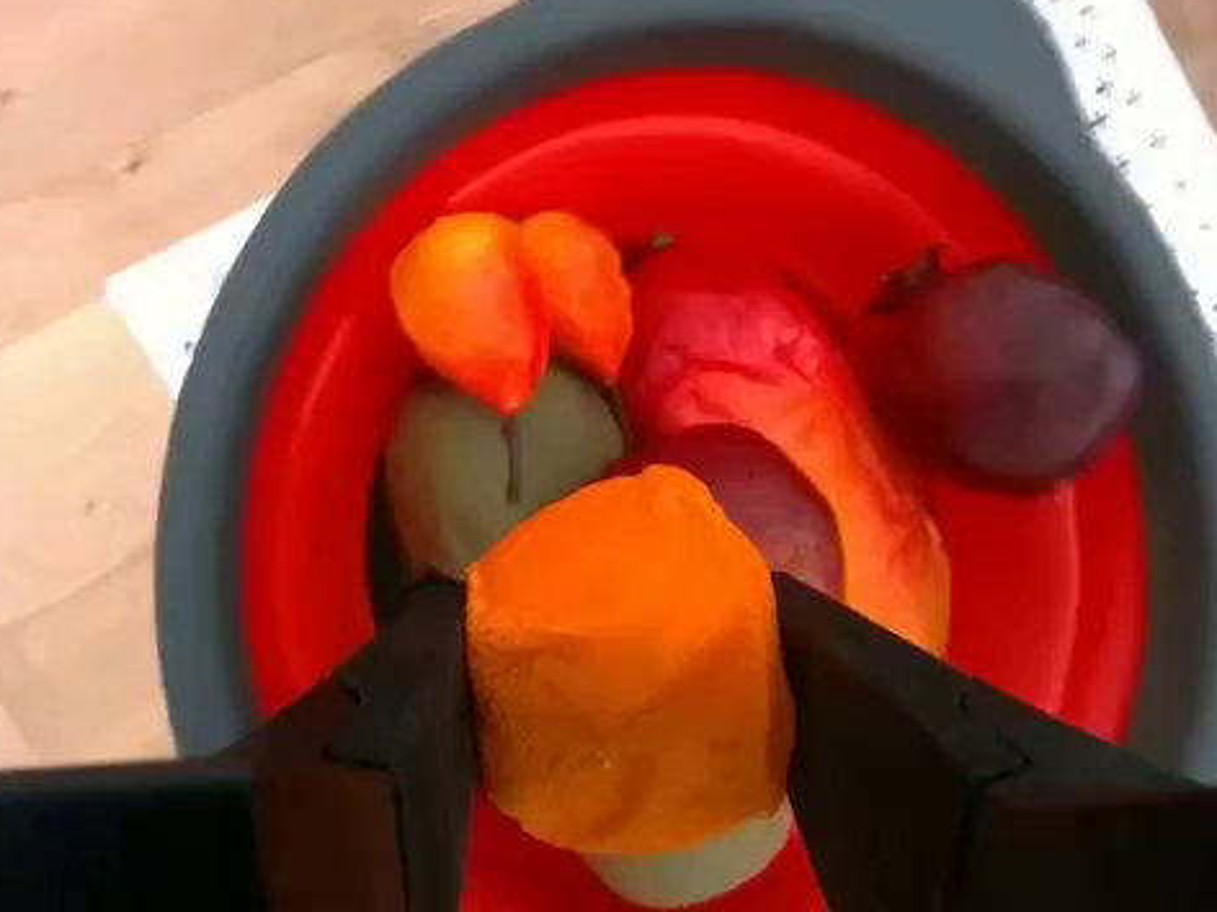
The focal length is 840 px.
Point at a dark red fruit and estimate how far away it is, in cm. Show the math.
Position in the image: (999, 361)
Edges: (885, 298), (1106, 445)
Span in pixels = √((1106 − 885)² + (445 − 298)²) = 265 px
Physical span ≈ 5.0 cm
Depth = focal length × physical span / span in pixels = 840 × 5.0 / 265 = 15.8 cm
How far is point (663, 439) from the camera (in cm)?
15.5
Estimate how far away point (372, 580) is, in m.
0.164
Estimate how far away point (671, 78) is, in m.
0.157
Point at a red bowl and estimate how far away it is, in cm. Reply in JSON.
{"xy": [741, 155], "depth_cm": 17.5}
